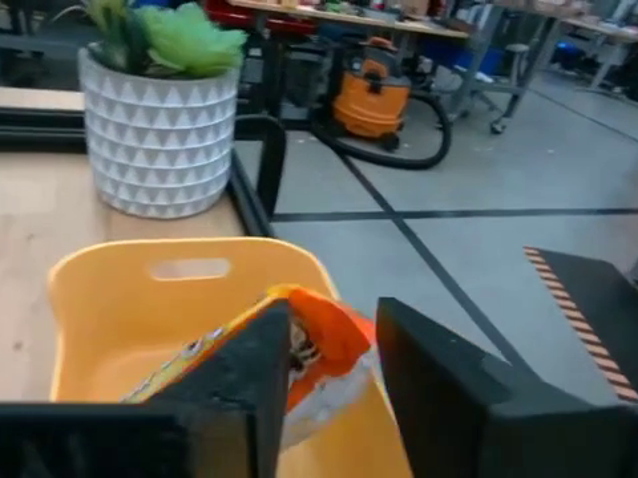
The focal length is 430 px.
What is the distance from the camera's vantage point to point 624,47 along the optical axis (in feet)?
16.280

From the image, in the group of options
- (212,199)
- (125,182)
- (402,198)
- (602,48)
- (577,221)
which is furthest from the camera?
(602,48)

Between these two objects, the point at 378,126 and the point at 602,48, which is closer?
the point at 378,126

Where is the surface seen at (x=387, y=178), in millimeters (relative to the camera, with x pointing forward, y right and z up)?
(2535, 390, 350)

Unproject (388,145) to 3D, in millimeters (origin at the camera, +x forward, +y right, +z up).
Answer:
(2826, 444, 605)

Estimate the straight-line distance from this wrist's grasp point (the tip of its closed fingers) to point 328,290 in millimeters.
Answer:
118

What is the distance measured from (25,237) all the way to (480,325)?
1.591 metres

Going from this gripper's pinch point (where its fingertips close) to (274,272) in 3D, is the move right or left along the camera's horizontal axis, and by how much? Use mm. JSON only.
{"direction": "left", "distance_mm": 30}

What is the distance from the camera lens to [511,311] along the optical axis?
5.761 ft

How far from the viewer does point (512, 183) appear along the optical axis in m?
2.833

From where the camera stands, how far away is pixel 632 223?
2.682 meters

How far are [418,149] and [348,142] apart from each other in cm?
49.7

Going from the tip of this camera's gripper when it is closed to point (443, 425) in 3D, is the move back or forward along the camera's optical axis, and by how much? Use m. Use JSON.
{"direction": "back", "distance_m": 0.039}

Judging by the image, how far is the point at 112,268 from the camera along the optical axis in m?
0.221

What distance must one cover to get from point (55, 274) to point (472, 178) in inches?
111.04

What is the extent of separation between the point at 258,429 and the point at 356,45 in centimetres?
298.3

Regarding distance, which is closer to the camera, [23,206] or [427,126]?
[23,206]

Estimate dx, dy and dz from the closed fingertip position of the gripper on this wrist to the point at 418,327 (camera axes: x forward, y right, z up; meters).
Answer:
(-0.022, 0.017, 0.002)

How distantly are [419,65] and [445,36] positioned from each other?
572 mm

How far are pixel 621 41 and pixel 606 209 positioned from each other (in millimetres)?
3198

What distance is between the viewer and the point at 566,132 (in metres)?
4.011

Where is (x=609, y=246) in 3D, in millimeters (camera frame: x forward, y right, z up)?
(2401, 1551, -40)

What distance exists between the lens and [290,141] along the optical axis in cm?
270.4

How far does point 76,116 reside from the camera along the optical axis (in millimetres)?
457

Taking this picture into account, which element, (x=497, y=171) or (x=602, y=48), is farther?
(x=602, y=48)

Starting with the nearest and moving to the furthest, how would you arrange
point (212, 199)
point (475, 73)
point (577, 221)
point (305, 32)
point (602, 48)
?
point (212, 199) < point (577, 221) < point (305, 32) < point (475, 73) < point (602, 48)

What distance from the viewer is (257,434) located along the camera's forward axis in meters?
0.061
